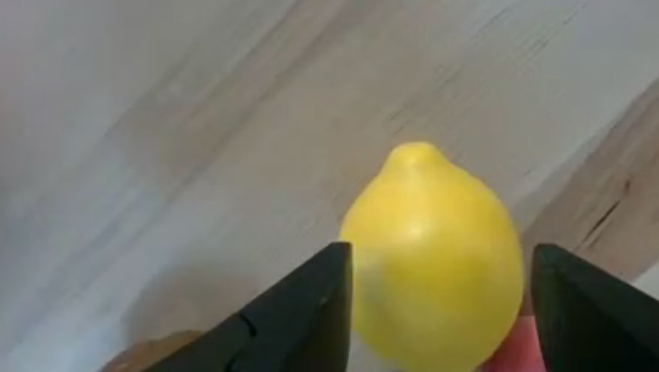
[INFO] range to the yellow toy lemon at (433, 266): 12.0 centimeters
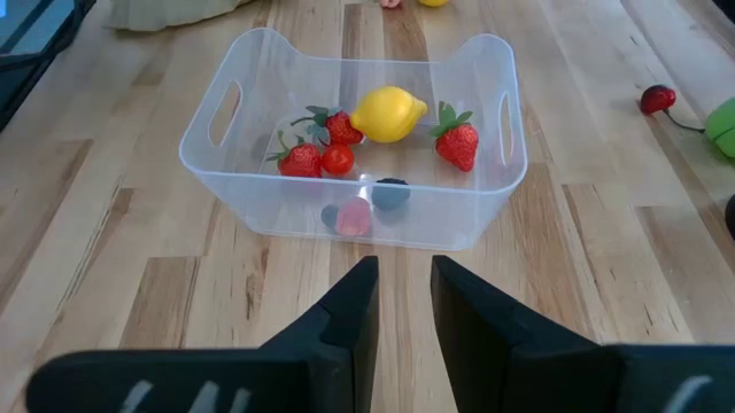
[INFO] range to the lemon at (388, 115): 27.6 centimeters
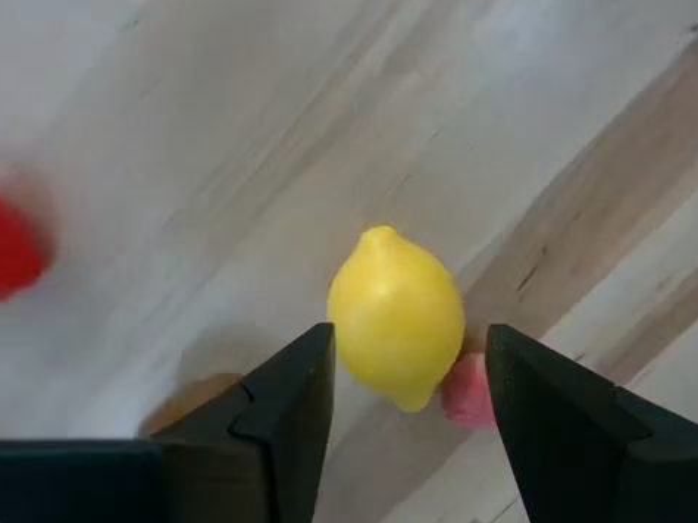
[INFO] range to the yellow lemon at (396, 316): 13.7 centimeters
